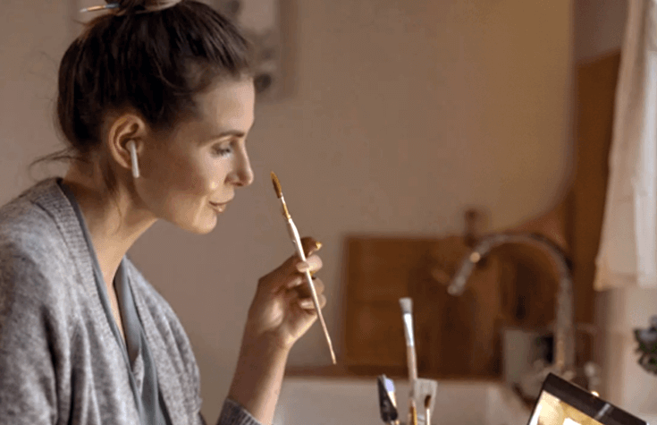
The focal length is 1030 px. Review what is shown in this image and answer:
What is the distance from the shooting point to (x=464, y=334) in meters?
2.45

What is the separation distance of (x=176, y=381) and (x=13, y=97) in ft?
4.77

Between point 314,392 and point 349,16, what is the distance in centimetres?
89

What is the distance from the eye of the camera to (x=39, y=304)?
947mm

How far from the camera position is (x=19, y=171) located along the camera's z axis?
8.24 ft

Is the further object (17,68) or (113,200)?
(17,68)

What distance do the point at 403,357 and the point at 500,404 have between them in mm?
297

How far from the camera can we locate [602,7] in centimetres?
222

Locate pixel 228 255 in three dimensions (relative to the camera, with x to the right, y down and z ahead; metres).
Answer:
(-0.24, 0.10, 2.48)

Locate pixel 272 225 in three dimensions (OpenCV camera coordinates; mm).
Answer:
(-135, 32, 2480)

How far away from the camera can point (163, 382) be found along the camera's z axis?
1231 millimetres

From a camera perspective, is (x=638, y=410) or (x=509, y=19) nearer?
(x=638, y=410)

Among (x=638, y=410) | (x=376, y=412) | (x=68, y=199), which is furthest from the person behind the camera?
(x=376, y=412)

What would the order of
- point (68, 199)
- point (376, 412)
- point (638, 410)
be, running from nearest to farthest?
point (68, 199) < point (638, 410) < point (376, 412)

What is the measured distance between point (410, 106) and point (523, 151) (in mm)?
289

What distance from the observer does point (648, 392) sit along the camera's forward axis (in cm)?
186

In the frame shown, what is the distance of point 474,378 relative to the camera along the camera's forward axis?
2360mm

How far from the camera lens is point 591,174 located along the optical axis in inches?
87.3

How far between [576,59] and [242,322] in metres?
1.01

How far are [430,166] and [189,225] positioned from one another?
1.40 metres

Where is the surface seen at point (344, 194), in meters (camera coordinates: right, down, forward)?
(0.04, -0.04, 2.50)

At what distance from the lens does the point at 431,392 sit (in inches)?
51.9
